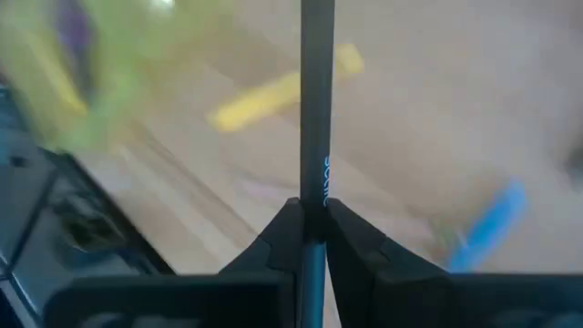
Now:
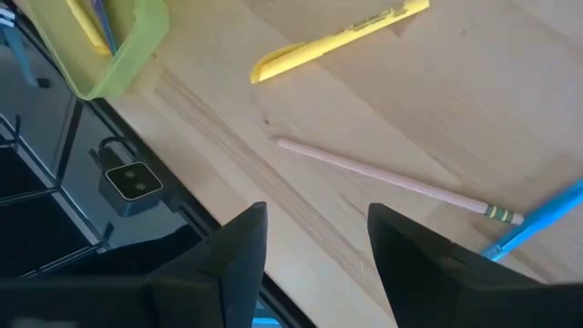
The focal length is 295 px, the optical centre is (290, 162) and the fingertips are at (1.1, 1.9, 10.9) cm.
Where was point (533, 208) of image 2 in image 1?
[469, 223]
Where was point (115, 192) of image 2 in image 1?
[68, 242]
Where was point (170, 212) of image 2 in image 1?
[127, 268]
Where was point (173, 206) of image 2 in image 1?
[132, 261]
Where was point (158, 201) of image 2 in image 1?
[115, 255]
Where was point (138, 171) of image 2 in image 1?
[98, 223]
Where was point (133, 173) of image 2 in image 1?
[92, 225]
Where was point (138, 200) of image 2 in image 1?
[92, 251]
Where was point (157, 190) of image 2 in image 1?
[114, 242]
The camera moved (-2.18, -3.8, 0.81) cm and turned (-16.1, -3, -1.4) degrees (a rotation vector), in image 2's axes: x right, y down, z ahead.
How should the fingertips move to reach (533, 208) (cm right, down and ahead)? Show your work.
Same point in image 1: (469, 223)
Lens distortion: small
Corrected for the turn = (469, 223) rotated by (16.1, 3, 1.4) degrees = (486, 144)
Disparity in y = 144 - 208 = -64 px
Pixels from centre = 144 - 162 = -18 px
Depth = (focal length × move down - pixels from centre × move ahead) / disparity = (295 × (-3.8) - (-18) × 0.81) / (-64) = (-1121 - (-14.58)) / (-64) = -1106.42 / (-64) = 17.3 cm
Right of the camera ≈ 14.5 cm
Down from the camera ≈ 2.7 cm
From the fingertips = (right, down, depth) - fingertips = (14.5, 2.7, 17.3) - (1.1, 1.9, 10.9) = (13.4, 0.8, 6.4) cm
Is that point where the fingertips would close? no
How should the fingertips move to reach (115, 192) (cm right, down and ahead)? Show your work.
Same point in image 1: (68, 242)
Lens distortion: small
Corrected for the turn = (68, 242) rotated by (16.1, 3, 1.4) degrees = (97, 151)
Disparity in y = 151 - 192 = -41 px
Pixels from centre = 151 - 162 = -11 px
Depth = (focal length × move down - pixels from centre × move ahead) / disparity = (295 × (-3.8) - (-11) × 0.81) / (-41) = (-1121 - (-8.91)) / (-41) = -1112.09 / (-41) = 27.1 cm
Right of the camera ≈ -16.3 cm
Down from the camera ≈ 2.8 cm
From the fingertips = (right, down, depth) - fingertips = (-16.3, 2.8, 27.1) - (1.1, 1.9, 10.9) = (-17.4, 0.9, 16.2) cm
Is that point where the fingertips would close? no
